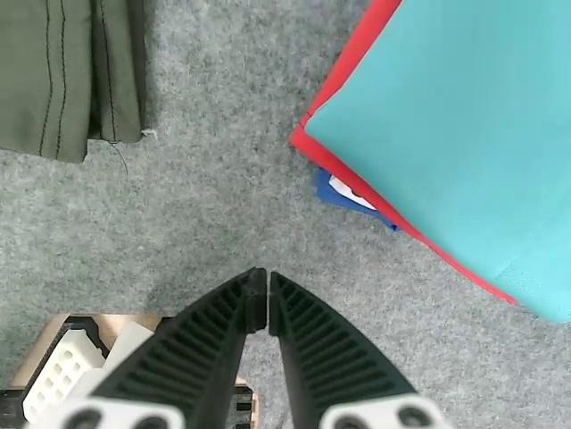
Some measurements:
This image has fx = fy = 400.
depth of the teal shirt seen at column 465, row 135 The teal shirt seen at column 465, row 135 sits about 16.2 centimetres away.
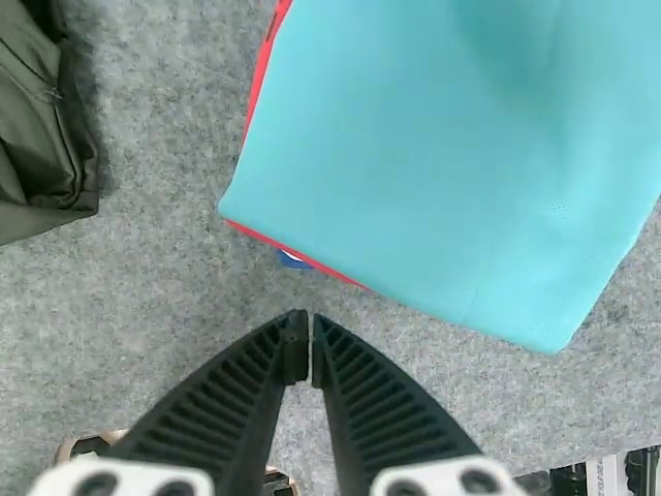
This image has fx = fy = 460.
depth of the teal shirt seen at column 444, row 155 The teal shirt seen at column 444, row 155 sits about 16.4 centimetres away.
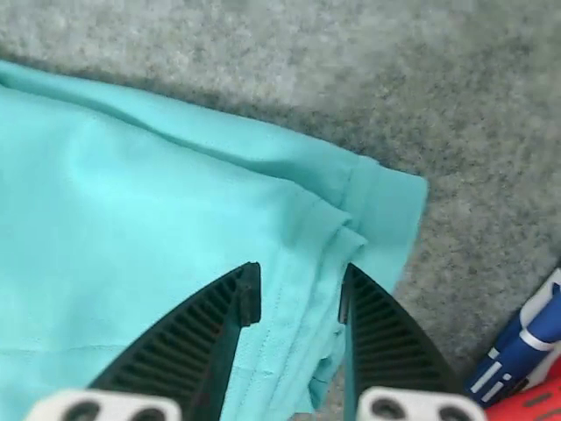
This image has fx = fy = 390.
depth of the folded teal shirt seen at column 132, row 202 The folded teal shirt seen at column 132, row 202 sits about 14.3 centimetres away.
